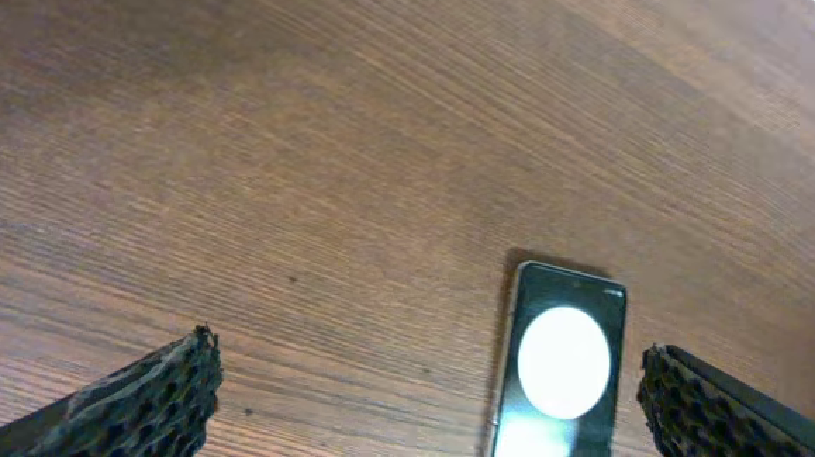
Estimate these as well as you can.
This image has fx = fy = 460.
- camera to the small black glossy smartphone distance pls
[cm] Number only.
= 23.7
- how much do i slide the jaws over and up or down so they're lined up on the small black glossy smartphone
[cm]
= right: 6.1 and down: 11.6
